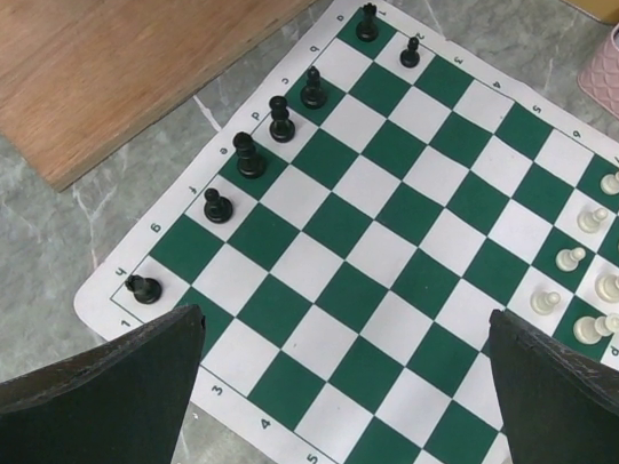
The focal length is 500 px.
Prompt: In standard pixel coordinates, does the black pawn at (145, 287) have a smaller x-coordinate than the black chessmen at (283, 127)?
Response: yes

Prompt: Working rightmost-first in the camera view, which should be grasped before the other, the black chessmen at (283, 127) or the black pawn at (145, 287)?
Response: the black chessmen

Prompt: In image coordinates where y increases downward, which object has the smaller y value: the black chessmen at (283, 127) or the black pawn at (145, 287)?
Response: the black chessmen

